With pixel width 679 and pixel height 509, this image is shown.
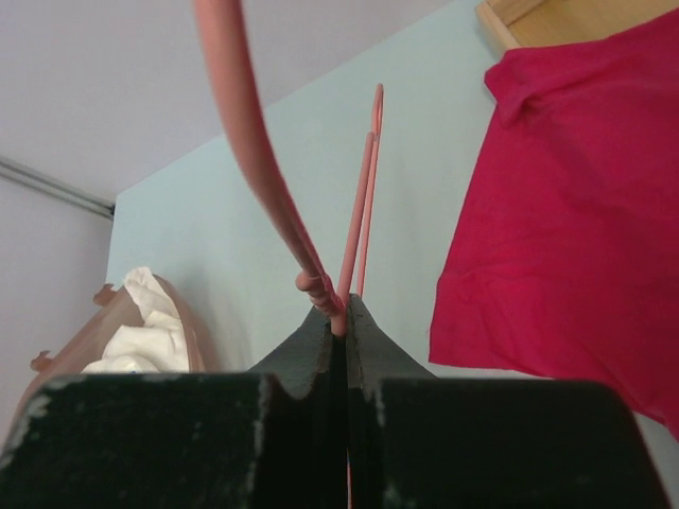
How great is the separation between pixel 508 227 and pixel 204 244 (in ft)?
1.679

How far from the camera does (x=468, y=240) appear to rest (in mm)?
481

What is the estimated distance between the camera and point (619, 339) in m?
0.370

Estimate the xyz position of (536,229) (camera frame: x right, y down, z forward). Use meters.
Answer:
(0.207, -0.030, 0.445)

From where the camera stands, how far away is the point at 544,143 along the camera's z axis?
0.457 m

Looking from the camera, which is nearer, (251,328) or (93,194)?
(251,328)

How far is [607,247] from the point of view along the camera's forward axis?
0.395 meters

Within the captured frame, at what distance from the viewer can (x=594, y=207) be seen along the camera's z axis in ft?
1.314

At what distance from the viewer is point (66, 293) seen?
85.7cm

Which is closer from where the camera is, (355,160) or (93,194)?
(355,160)

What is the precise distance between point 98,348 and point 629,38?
81.6cm

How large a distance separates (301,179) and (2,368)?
2.062 ft

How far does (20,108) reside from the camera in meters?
0.697

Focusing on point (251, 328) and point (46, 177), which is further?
point (46, 177)

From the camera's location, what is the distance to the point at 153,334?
0.614 m

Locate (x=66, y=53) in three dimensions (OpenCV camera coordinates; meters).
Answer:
(-0.417, -0.306, 0.616)

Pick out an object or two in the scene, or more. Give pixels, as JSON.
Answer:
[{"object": "hanger", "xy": [265, 180]}]

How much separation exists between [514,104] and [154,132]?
2.103 ft
